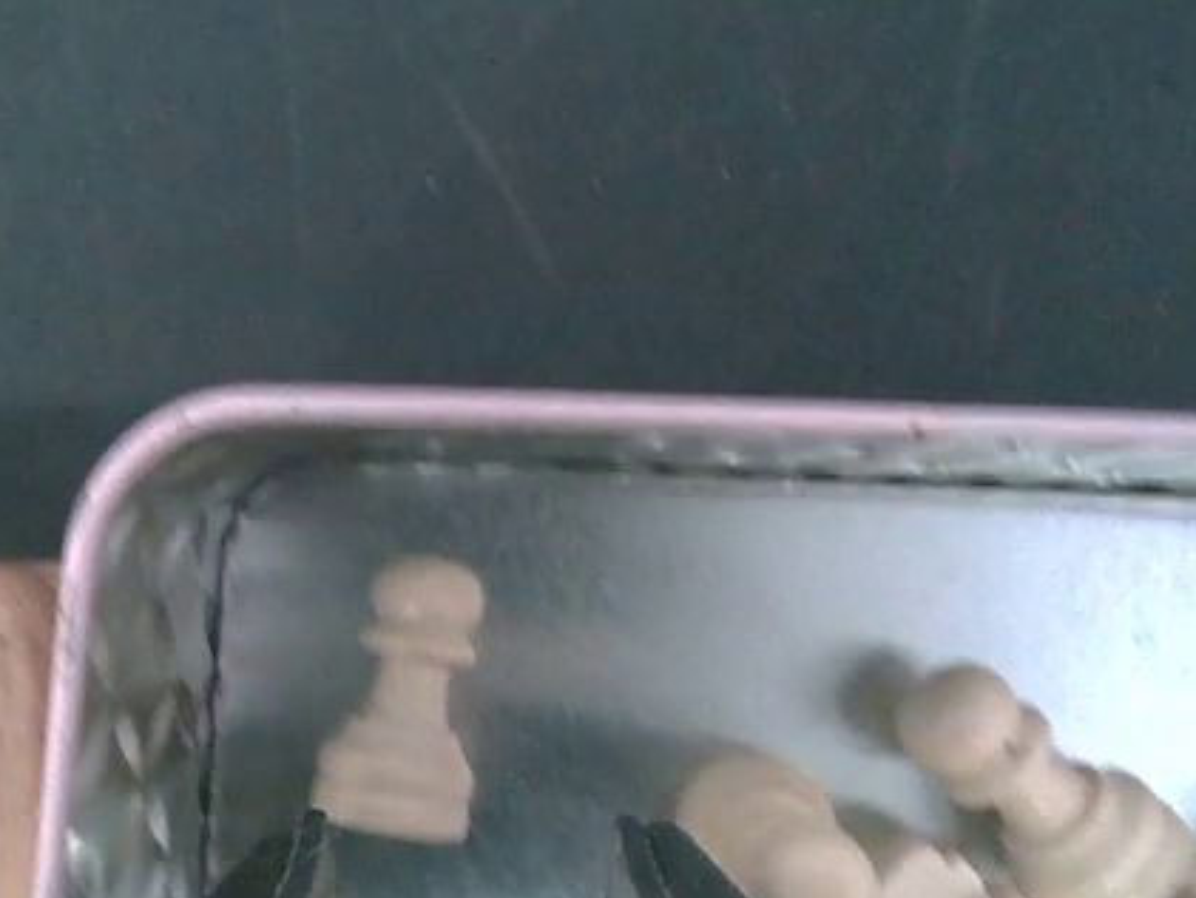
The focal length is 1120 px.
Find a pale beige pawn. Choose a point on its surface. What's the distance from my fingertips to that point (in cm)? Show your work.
Where the fingertips would meet: pixel (469, 888), depth ≈ 9.6 cm
Pale beige pawn: pixel (396, 774), depth ≈ 11.2 cm
Forward = object depth - fingertip depth = 11.2 - 9.6 = 1.6 cm
Right of the fingertips ≈ -0.7 cm
Down from the fingertips ≈ -0.6 cm
Total distance = sqrt(forward^2 + right^2 + down^2) = sqrt(1.6^2 + (-0.7)^2 + (-0.6)^2) = 1.8 cm
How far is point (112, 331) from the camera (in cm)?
13.1
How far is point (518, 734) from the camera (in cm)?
12.3
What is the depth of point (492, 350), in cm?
12.8
